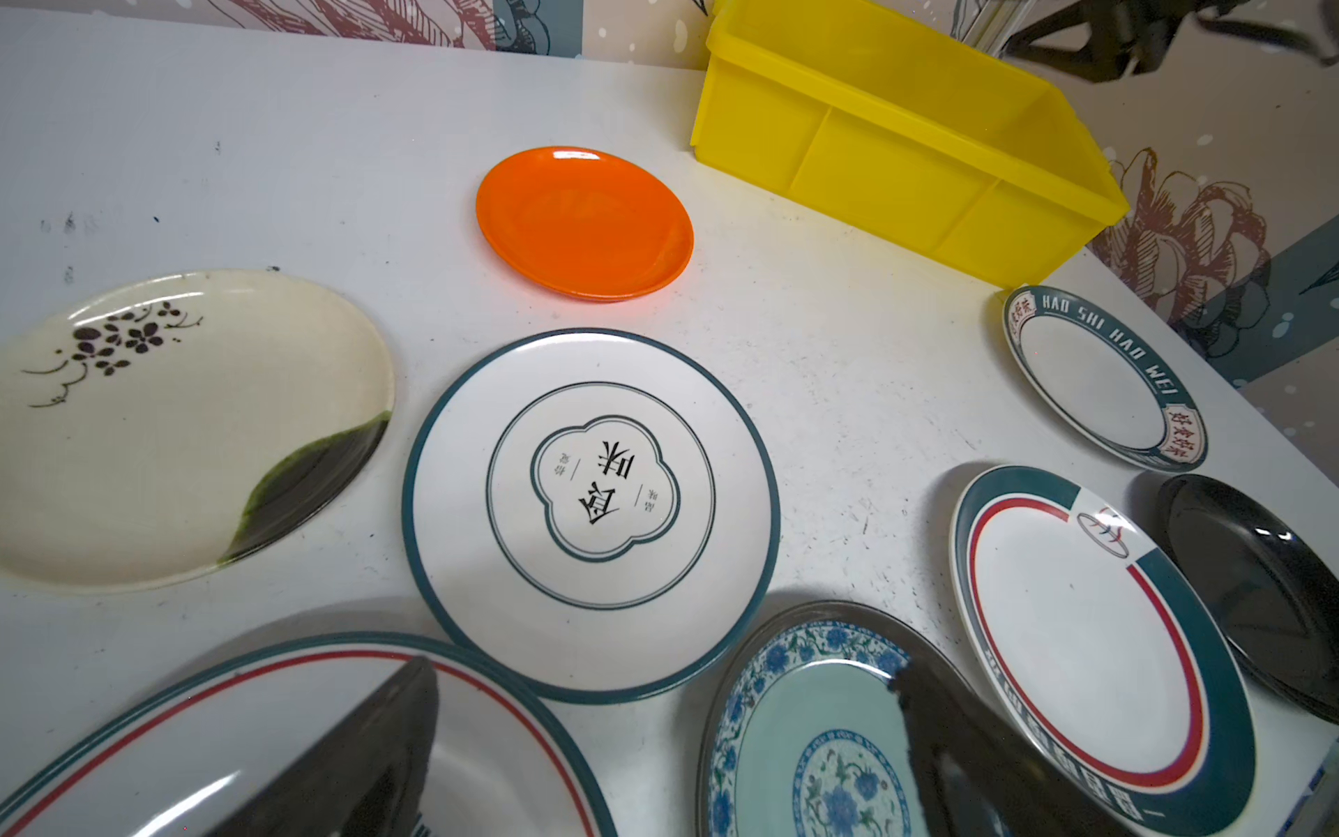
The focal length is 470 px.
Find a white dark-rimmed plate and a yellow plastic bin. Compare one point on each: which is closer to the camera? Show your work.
White dark-rimmed plate: at (593, 518), depth ~ 23.5 cm
Yellow plastic bin: at (853, 111), depth ~ 37.0 cm
Comparison: 23.5 < 37.0
Closer: white dark-rimmed plate
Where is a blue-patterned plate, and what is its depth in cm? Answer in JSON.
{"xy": [806, 768], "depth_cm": 20.3}
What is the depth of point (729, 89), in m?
0.381
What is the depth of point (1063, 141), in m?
0.466
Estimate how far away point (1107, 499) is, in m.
0.344
